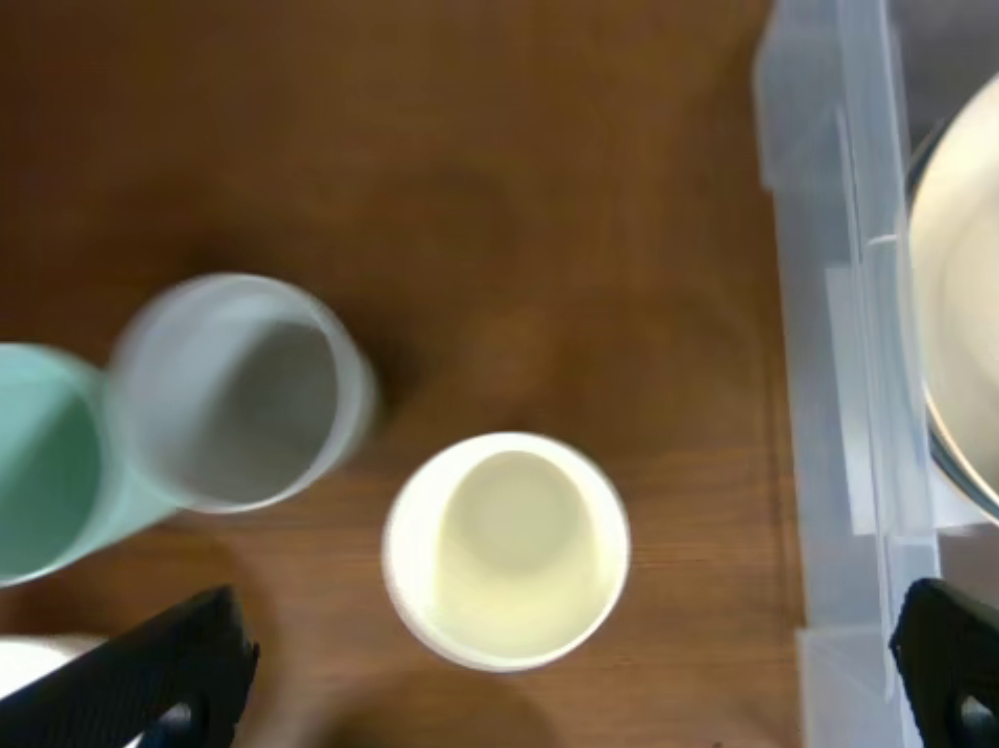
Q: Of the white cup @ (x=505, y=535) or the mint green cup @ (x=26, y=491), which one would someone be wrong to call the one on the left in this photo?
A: The white cup.
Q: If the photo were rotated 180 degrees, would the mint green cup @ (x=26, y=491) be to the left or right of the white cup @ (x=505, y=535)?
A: Right.
